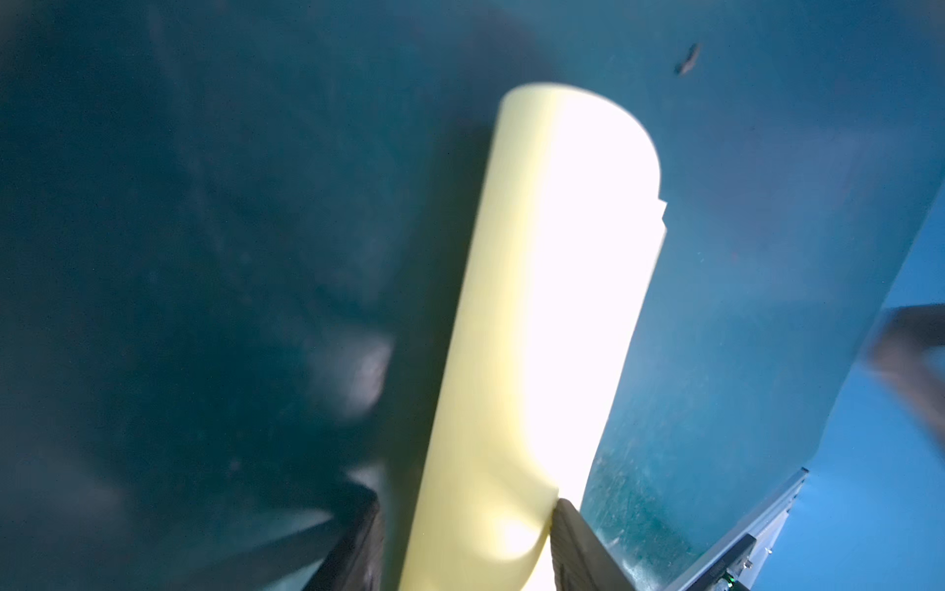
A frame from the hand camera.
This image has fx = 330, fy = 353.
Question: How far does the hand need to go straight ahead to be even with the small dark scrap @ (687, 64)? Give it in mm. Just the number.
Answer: 65

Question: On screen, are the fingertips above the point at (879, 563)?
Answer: yes

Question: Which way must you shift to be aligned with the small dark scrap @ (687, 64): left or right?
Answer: right

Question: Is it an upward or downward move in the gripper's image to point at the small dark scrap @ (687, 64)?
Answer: up

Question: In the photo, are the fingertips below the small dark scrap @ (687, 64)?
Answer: yes

